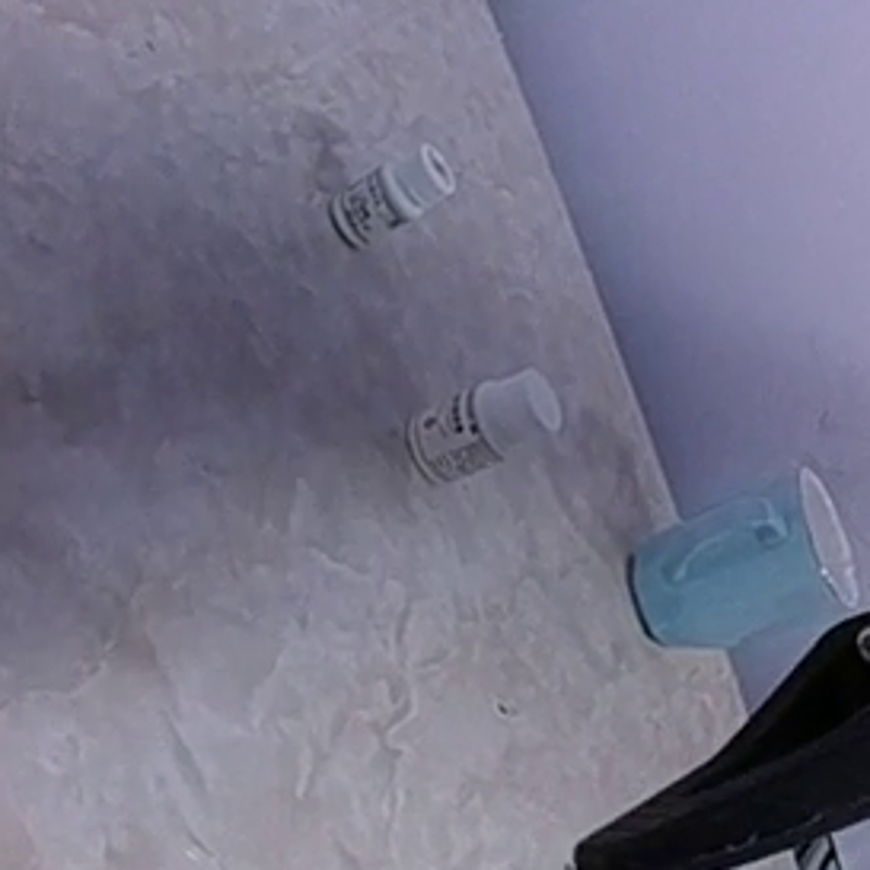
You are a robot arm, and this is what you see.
- Would you mind estimating how wide the small white bottle seen at 470,435 is?
[A] 18mm
[B] 63mm
[C] 33mm
[D] 9mm
- C
- Tell me how far into the scene the pale blue mug seen at 760,565 sits, measured from the camera.
[A] 894mm
[B] 572mm
[C] 1395mm
- B
- depth from camera for the small white bottle seen at 470,435
[A] 468mm
[B] 1382mm
[C] 804mm
[D] 272mm
- A
- What distance separates the pale blue mug seen at 760,565 from the small white bottle seen at 470,435?
[A] 196mm
[B] 104mm
[C] 55mm
[D] 29mm
- A
